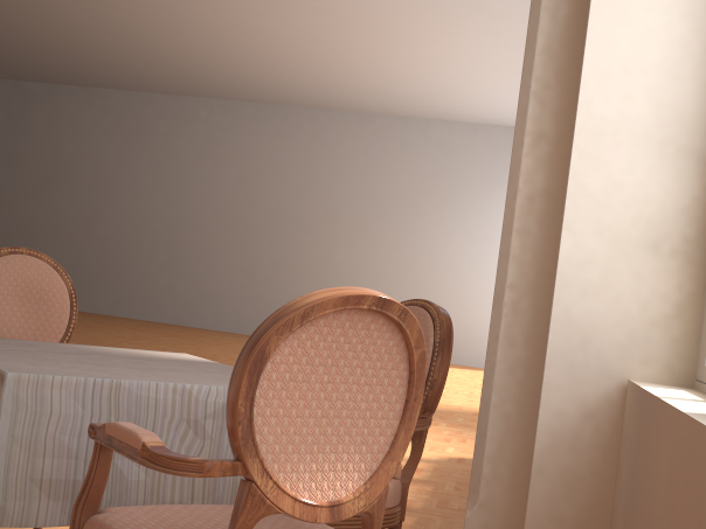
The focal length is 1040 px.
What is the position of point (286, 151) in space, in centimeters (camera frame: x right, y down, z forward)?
(-114, -194, 1775)

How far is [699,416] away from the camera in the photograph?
5.31ft

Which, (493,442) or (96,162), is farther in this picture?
(96,162)

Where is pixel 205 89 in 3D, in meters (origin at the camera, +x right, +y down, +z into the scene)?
(-2.47, -2.92, 17.20)

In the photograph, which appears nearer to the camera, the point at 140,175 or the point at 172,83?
the point at 172,83

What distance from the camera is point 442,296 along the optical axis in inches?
677

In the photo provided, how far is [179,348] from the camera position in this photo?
1246 cm

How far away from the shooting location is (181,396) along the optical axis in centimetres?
222

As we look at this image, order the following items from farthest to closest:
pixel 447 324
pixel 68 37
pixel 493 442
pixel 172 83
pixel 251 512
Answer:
pixel 172 83 → pixel 68 37 → pixel 447 324 → pixel 493 442 → pixel 251 512

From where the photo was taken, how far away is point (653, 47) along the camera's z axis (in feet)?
8.42

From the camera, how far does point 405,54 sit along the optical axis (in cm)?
1307

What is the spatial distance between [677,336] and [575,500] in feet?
1.53

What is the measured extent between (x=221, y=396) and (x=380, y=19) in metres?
9.79

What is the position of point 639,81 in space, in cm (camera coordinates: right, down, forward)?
(70, -45, 257)

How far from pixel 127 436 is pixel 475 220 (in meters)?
15.5

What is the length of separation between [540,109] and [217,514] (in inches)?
54.3

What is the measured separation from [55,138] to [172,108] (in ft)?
7.38

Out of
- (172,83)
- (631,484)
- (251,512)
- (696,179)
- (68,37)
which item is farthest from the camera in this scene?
(172,83)

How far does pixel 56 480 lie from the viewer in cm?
206

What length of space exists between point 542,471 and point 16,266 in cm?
176

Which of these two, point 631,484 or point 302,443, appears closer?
point 302,443

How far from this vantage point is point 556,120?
278cm

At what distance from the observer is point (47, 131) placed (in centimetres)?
1848
